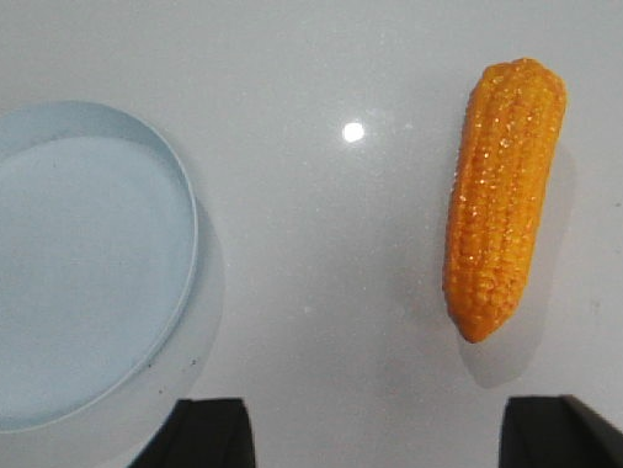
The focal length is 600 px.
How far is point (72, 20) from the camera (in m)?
0.394
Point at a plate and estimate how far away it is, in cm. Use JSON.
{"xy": [85, 224], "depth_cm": 34.5}
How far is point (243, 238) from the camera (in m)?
0.330
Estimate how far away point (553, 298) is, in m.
0.296
